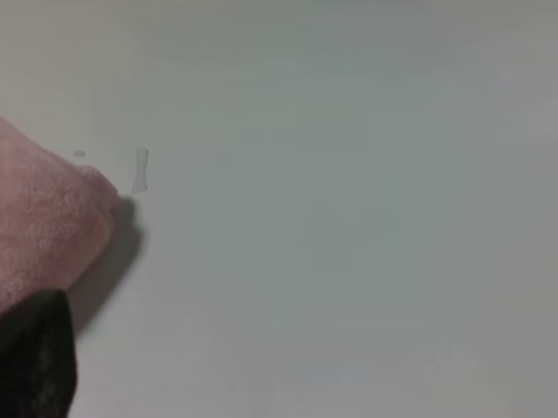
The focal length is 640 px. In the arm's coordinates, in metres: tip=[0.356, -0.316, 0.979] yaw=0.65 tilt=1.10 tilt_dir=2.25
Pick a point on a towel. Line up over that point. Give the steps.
Towel: pixel (20, 228)
Where the gripper would land: below the picture
Gap right in the picture: about -0.172 m
Gap up in the picture: about 0.164 m
Picture right, in the arm's axes = (cos(yaw), sin(yaw)) = (cos(0.65), sin(0.65)) = (0.796, 0.605)
Picture up, in the arm's axes = (-sin(yaw), cos(yaw)) = (-0.605, 0.796)
Move = gap right * picture right + gap up * picture up = -0.172 * (0.796, 0.605) + 0.164 * (-0.605, 0.796) = (-0.236, 0.026) m
Goal = tip + move = (0.356, -0.316) + (-0.236, 0.026) = (0.120, -0.290) m
Length of the move = sqrt((-0.236)^2 + 0.026^2) = 0.237 m
Lined up before moving (within 0.02 m)? 0.237 >= 0.02, so no
